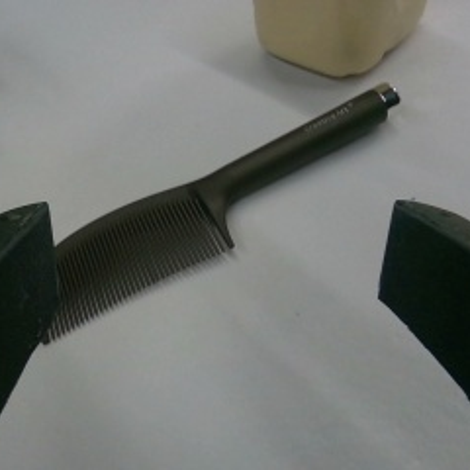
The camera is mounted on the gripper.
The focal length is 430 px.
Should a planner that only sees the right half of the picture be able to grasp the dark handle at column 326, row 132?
yes
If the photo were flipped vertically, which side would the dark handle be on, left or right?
right
